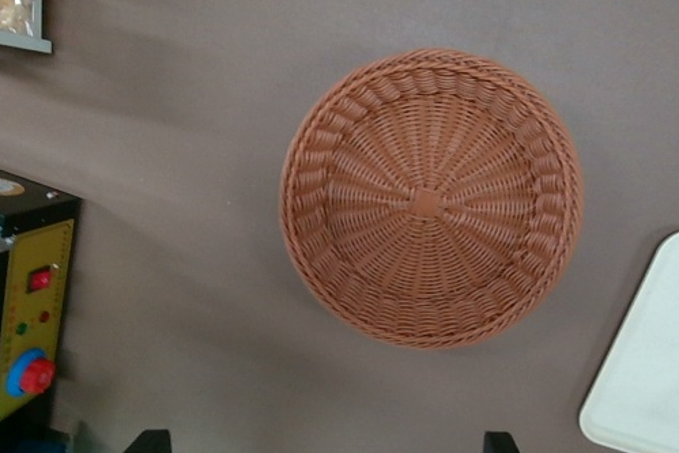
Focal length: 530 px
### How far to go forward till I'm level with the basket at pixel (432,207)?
About 15.9 in.

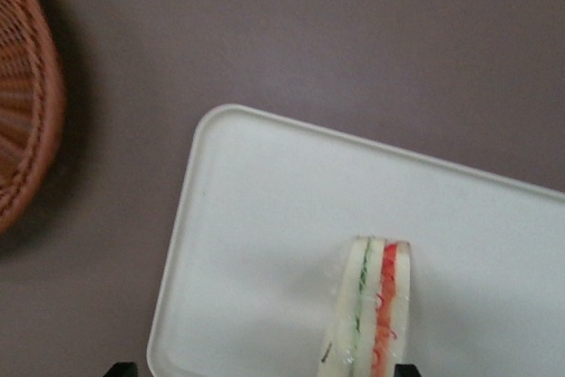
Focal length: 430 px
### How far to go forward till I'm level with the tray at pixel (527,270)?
About 7.7 in.

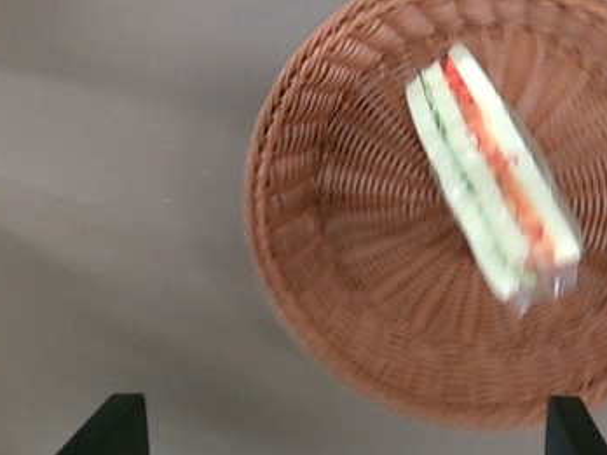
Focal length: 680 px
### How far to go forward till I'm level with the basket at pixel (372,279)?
About 11.8 in.

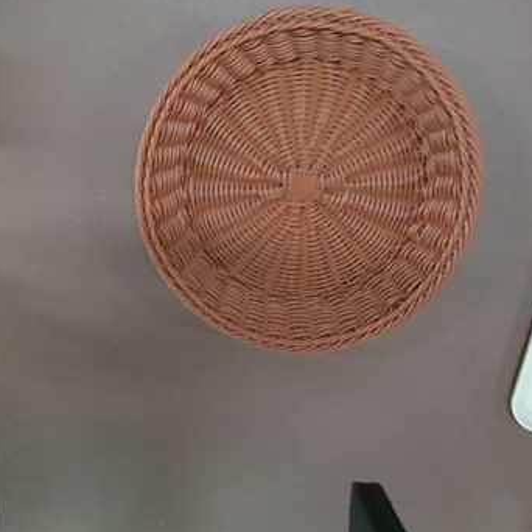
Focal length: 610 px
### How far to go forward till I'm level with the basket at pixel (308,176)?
About 16.1 in.

